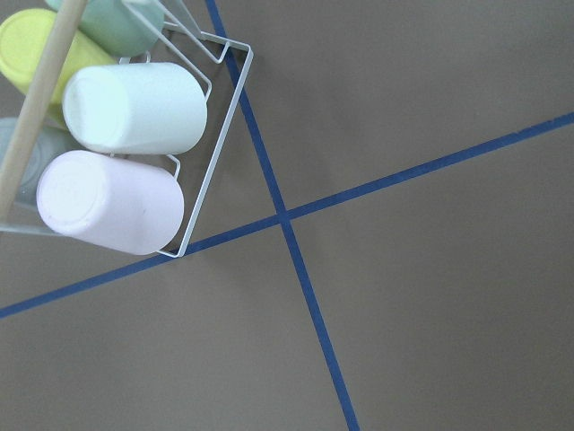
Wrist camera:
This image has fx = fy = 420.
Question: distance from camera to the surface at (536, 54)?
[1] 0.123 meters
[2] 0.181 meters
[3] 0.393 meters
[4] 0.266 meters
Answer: [3] 0.393 meters

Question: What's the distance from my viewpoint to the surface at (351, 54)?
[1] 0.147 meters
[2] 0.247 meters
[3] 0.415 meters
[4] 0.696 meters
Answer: [3] 0.415 meters

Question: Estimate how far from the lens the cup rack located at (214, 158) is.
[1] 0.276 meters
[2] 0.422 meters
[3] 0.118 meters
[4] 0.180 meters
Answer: [2] 0.422 meters

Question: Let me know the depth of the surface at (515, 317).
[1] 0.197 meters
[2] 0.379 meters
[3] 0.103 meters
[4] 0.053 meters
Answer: [2] 0.379 meters

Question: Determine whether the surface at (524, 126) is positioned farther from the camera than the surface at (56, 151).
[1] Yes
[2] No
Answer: [1] Yes

